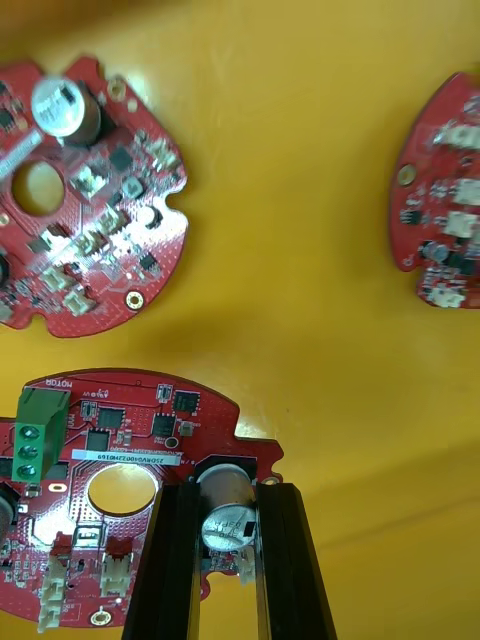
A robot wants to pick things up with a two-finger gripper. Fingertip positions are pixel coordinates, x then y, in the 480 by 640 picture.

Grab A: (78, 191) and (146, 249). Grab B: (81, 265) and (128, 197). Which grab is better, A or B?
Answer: A

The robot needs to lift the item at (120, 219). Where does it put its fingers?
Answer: [[71, 202], [137, 259]]

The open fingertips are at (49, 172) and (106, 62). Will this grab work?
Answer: Yes

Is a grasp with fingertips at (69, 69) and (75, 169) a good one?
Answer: Yes

